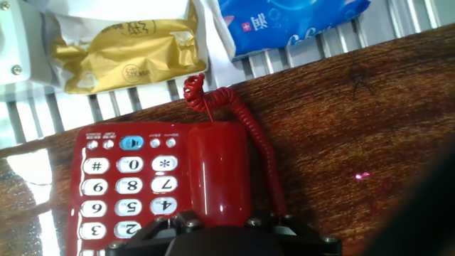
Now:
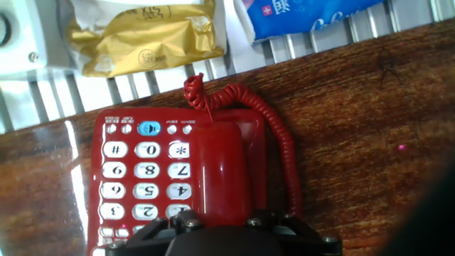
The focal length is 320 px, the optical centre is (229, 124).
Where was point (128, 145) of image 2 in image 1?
[110, 161]
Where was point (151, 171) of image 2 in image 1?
[134, 186]
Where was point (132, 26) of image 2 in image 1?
[117, 42]
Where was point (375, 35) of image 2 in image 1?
[346, 51]
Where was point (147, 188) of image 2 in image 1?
[130, 205]
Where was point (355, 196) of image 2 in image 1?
[337, 204]
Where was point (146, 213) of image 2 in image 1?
[128, 231]
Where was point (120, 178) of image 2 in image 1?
[101, 195]
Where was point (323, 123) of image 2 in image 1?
[303, 133]
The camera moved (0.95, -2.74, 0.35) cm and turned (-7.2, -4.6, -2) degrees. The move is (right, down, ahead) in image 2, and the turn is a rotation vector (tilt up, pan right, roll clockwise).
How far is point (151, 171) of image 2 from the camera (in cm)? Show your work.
In image 1: (134, 186)
Lens distortion: small
Without the rotation = (134, 186) rotated by (7.2, 4.6, 2) degrees = (161, 141)
Parallax in y = 141 - 171 = -30 px
Pixels from centre = 141 - 124 = 17 px
Depth = (focal length × move down - pixels from centre × move ahead) / parallax = (320 × (-2.74) - 17 × 0.35) / (-30) = (-876.8 - 5.95) / (-30) = -882.75 / (-30) = 29.4 cm
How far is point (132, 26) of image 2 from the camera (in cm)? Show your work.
In image 1: (117, 42)
Lens distortion: small
Without the rotation = (117, 42) rotated by (7.2, 4.6, 2) degrees = (145, -3)
Parallax in y = -3 - 26 = -29 px
Pixels from centre = -3 - 124 = -127 px
Depth = (focal length × move down - pixels from centre × move ahead) / parallax = (320 × (-2.74) - (-127) × 0.35) / (-29) = (-876.8 - (-44.45)) / (-29) = -832.35 / (-29) = 28.7 cm
